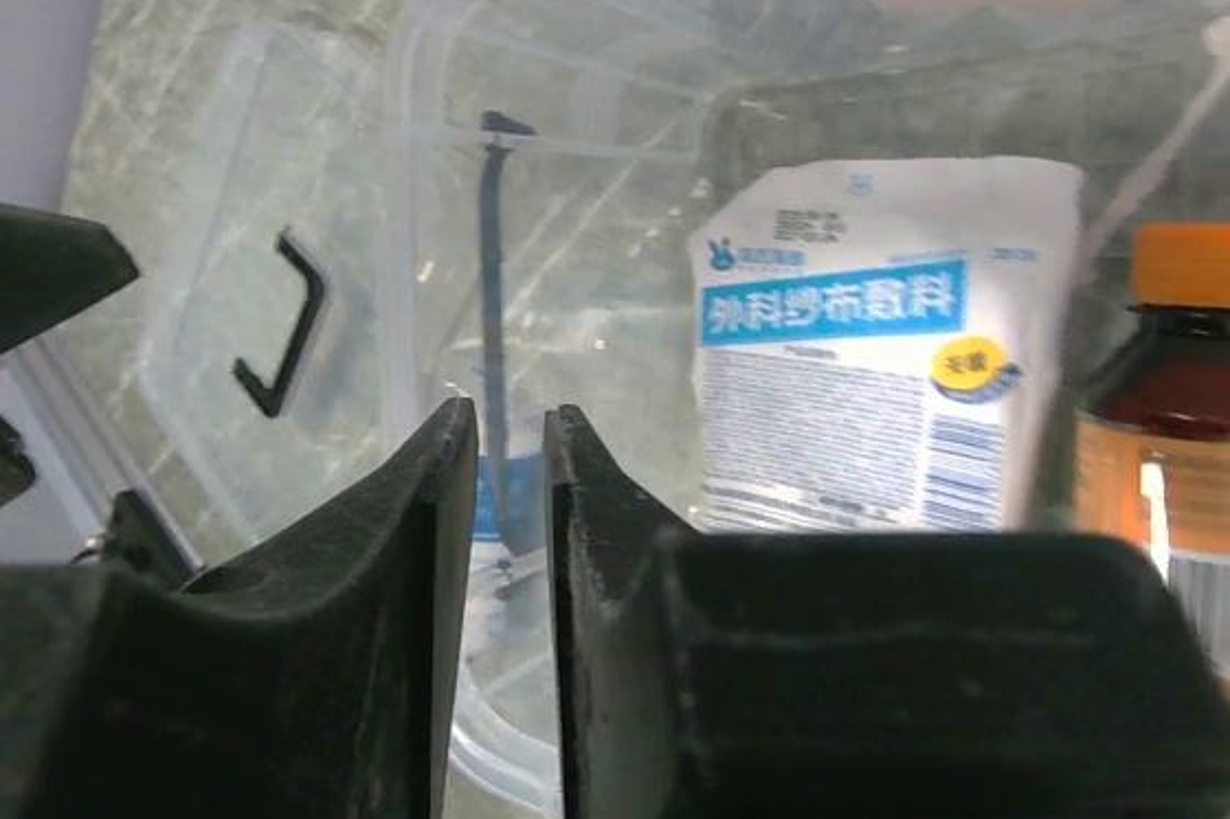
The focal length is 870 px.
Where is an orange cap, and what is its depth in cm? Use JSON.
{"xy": [1178, 257], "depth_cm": 16.6}
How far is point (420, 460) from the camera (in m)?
0.113
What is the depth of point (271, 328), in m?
0.416
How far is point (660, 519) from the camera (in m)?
0.091
